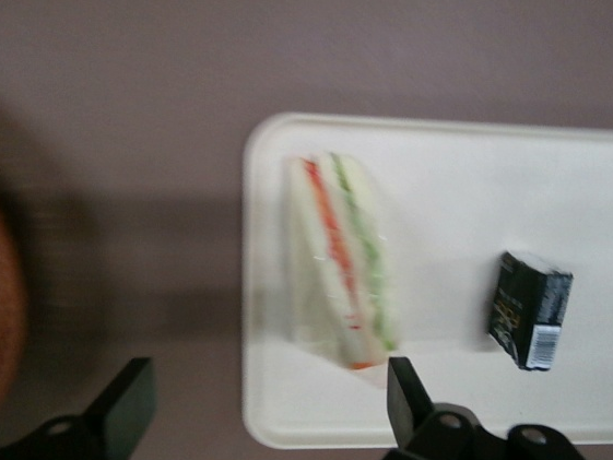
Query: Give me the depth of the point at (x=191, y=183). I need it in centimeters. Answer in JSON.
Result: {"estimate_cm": 30.7}
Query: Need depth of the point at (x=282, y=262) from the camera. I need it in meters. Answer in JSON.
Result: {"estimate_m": 0.321}
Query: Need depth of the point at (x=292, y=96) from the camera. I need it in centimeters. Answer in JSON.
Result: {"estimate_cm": 29.6}
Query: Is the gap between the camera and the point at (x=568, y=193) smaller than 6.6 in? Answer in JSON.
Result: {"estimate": false}
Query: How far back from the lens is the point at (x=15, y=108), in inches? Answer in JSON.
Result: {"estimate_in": 11.4}
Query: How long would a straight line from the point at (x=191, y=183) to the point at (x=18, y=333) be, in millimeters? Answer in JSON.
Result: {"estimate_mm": 144}
